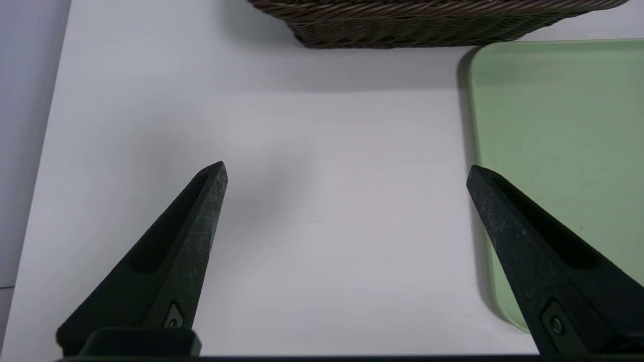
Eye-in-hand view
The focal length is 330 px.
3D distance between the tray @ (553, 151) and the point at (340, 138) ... 0.201 m
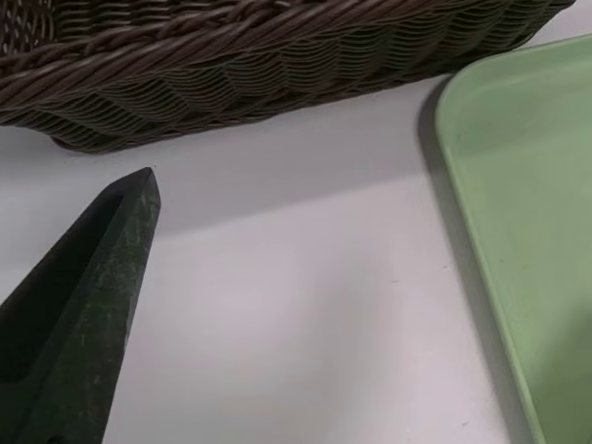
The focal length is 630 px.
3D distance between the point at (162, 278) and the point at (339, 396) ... 0.092 m
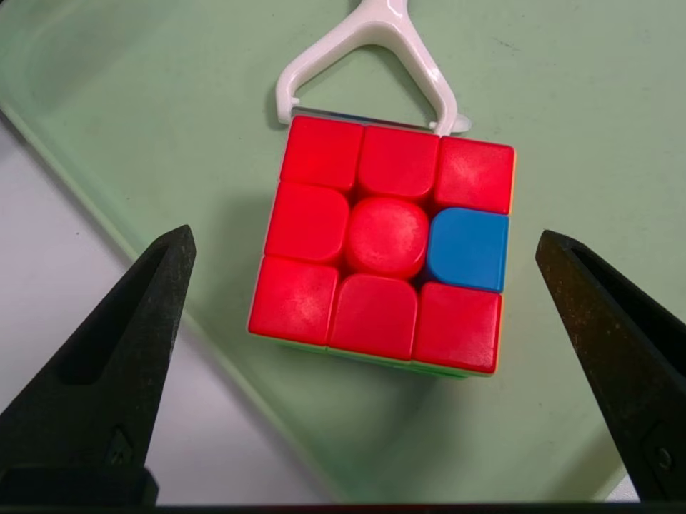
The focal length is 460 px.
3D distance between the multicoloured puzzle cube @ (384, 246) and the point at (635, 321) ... 0.052 m
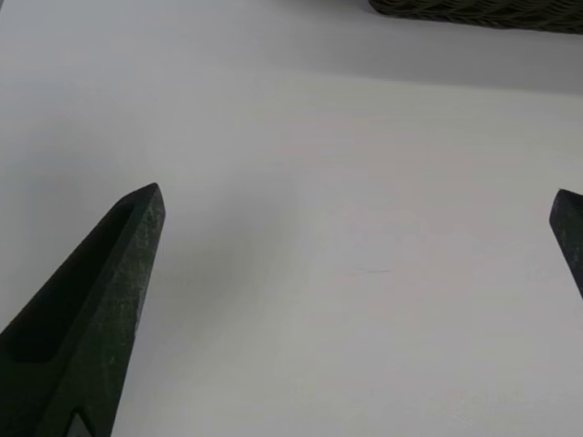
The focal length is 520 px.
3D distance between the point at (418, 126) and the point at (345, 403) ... 0.174 m
